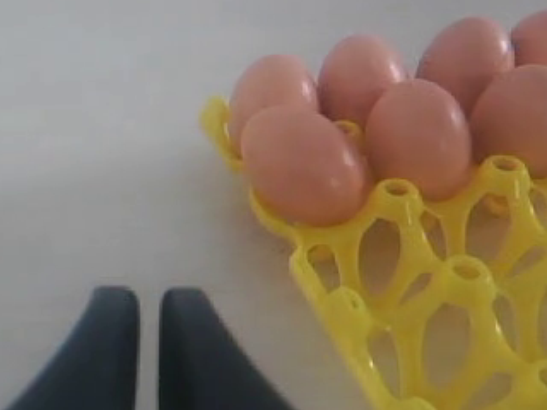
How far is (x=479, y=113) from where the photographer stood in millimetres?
314

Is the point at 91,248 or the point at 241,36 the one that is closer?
the point at 91,248

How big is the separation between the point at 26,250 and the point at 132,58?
136 mm

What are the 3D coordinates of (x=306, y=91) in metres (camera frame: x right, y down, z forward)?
(0.012, -0.043, 0.319)

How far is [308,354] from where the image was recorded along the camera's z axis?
0.273 metres

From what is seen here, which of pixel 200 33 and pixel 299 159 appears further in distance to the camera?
pixel 200 33

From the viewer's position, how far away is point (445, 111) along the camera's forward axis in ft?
0.961

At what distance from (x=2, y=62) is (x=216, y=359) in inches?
13.36

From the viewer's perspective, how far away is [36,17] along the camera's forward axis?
17.05 inches

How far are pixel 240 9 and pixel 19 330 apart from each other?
231mm

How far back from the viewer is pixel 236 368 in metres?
0.095

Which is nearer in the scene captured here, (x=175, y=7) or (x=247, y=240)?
(x=247, y=240)

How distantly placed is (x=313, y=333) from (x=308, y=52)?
172mm

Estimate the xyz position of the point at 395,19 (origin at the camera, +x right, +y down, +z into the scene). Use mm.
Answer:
(61, -93, 431)

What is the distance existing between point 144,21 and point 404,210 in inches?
8.28

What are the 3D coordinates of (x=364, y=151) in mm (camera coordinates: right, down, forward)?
(33, -20, 312)

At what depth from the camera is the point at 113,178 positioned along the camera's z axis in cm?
33.1

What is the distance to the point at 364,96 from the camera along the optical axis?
320 mm

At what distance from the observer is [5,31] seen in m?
0.422

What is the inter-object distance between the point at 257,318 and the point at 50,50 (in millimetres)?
200

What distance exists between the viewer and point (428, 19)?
1.413ft
